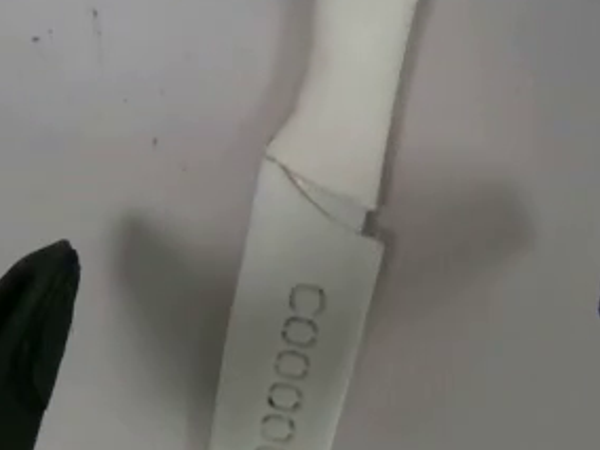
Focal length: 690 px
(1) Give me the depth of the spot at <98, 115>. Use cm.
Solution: I'd say 14 cm.
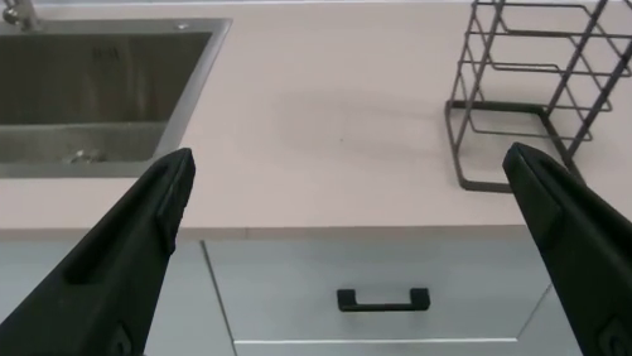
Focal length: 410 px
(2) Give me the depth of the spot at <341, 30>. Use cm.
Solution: I'd say 69 cm.
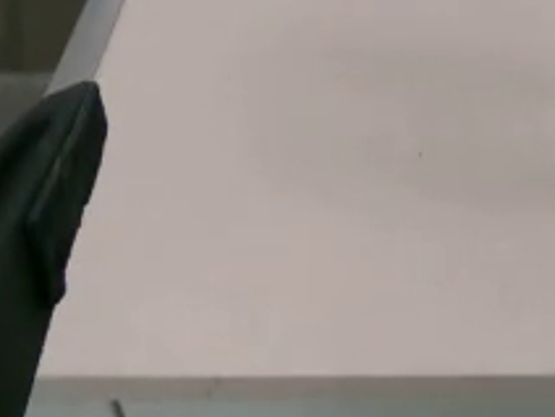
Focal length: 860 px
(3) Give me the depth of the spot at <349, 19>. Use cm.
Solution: I'd say 51 cm.
